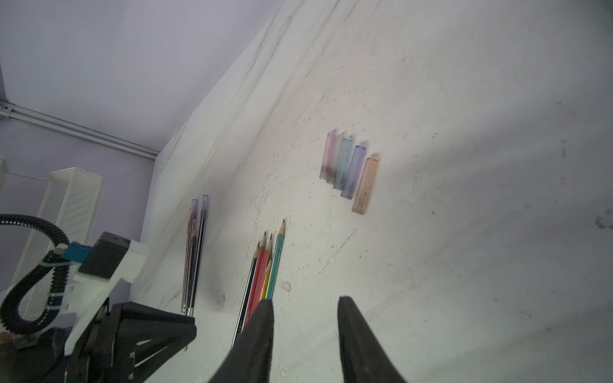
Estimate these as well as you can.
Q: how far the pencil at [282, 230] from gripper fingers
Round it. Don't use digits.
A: Six inches
